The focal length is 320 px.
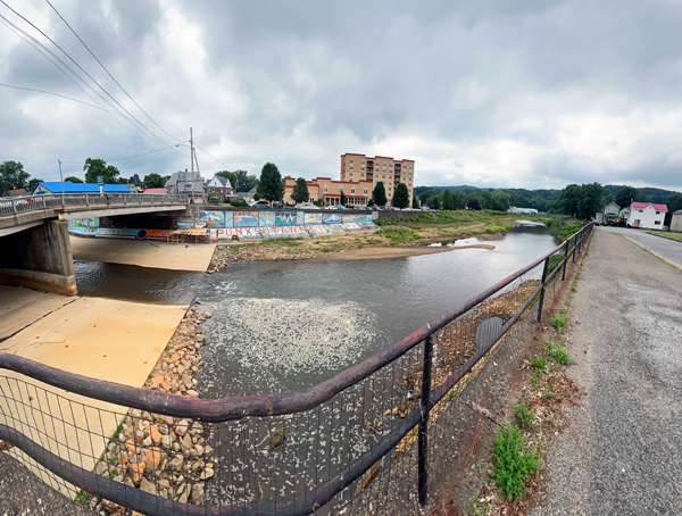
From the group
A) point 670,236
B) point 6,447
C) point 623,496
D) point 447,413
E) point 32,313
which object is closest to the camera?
point 623,496

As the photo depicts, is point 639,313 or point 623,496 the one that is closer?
point 623,496

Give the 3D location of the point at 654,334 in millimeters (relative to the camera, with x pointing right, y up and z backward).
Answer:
(6573, -1610, -6645)

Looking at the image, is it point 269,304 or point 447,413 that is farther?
point 269,304

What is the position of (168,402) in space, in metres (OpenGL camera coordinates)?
(-1.06, -0.89, -1.95)

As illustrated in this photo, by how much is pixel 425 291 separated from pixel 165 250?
84.1ft

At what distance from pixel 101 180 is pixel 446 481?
5235 centimetres

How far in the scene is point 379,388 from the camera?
9.34 m

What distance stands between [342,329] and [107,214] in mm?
23202

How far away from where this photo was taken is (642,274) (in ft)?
41.1

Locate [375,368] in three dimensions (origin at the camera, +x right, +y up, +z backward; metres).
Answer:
(0.26, -0.83, -2.37)

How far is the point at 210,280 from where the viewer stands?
78.3ft

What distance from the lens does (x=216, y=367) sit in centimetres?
1111

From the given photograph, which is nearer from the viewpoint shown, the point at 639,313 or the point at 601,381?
the point at 601,381

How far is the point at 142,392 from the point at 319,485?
52.2 inches

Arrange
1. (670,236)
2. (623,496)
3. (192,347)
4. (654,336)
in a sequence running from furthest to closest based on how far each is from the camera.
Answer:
(670,236) > (192,347) > (654,336) > (623,496)

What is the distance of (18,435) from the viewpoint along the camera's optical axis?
113 inches

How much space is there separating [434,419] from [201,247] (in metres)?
33.4

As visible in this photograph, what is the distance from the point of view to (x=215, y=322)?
15484mm

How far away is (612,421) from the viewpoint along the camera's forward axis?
403 cm

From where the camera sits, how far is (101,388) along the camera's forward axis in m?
2.09

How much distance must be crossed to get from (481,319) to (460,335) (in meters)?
1.83

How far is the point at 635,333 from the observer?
22.0 ft
